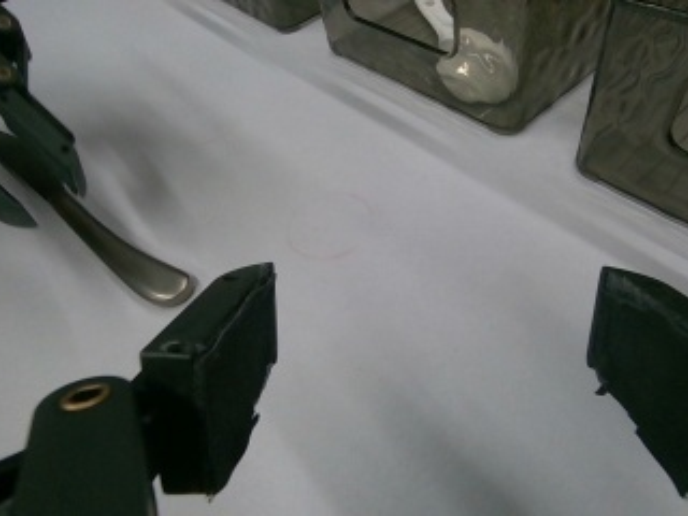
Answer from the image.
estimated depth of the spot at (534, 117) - 22.4 centimeters
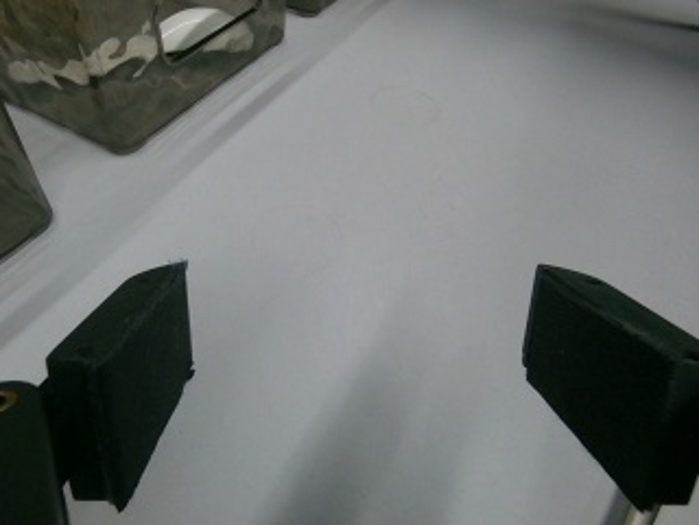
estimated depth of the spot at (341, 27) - 33.1 centimeters
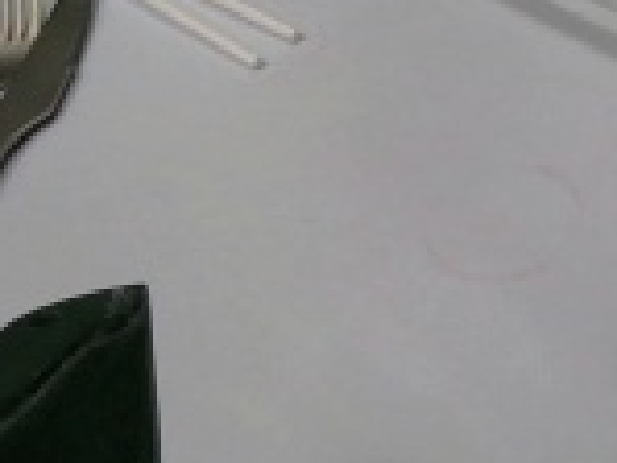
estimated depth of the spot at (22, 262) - 26.5 centimeters
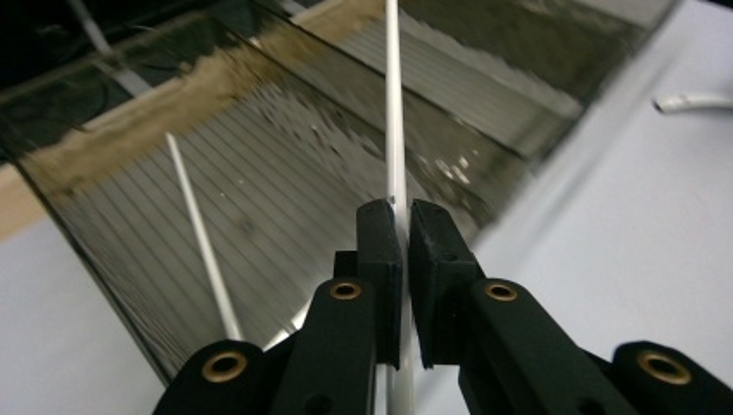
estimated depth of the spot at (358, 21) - 40.4 centimeters
